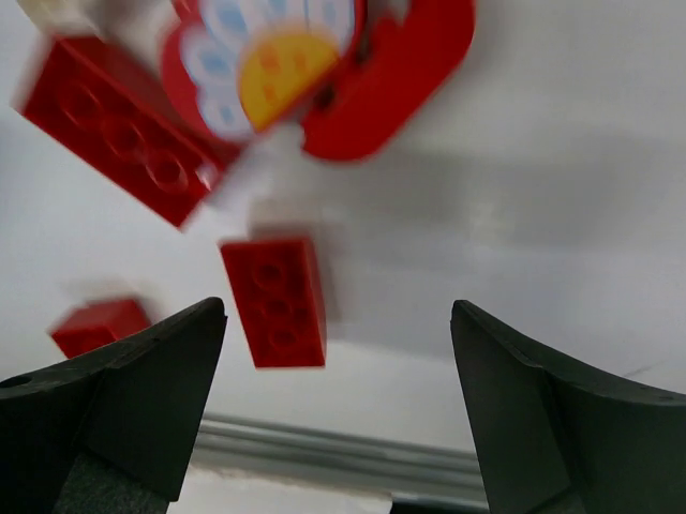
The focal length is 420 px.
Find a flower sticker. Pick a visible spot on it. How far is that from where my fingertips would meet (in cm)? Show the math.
Where the fingertips would meet: pixel (335, 308), depth ≈ 14.9 cm
Flower sticker: pixel (241, 59), depth ≈ 11.5 cm
Ahead = object depth - fingertip depth = 11.5 - 14.9 = -3.4 cm
Right of the fingertips ≈ -2.5 cm
Down from the fingertips ≈ -7.3 cm
Distance = sqrt(ahead^2 + right^2 + down^2) = sqrt((-3.4)^2 + (-2.5)^2 + (-7.3)^2) = 8.4 cm
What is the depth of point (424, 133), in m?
0.152
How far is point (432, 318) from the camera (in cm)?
19.4
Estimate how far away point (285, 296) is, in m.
0.169
